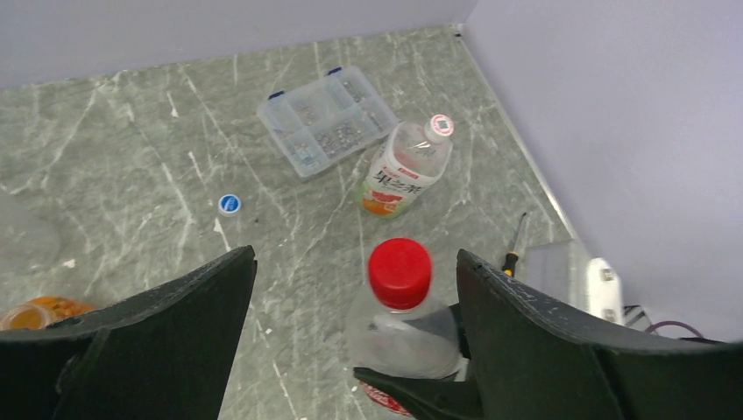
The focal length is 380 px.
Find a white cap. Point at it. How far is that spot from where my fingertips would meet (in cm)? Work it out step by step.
Where the fingertips would meet: at (355, 256), depth ≈ 14.9 cm
White cap: at (440, 127), depth ≈ 43.5 cm
Ahead = object depth - fingertip depth = 43.5 - 14.9 = 28.6 cm
Right of the fingertips ≈ 8.6 cm
Down from the fingertips ≈ -11.5 cm
Distance = √(ahead² + right² + down²) = √(28.6² + 8.6² + (-11.5)²) = 32.0 cm
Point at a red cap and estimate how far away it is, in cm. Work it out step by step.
Pixel: (400, 266)
Edges: (400, 238), (400, 309)
Size in pixels = 309 - 238 = 71 px
Actual size ≈ 3.4 cm
Depth = focal length × actual size / size in pixels = 380 × 3.4 / 71 = 18.2 cm
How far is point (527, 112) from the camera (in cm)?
80.7
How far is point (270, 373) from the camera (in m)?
0.497
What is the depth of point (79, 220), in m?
0.486
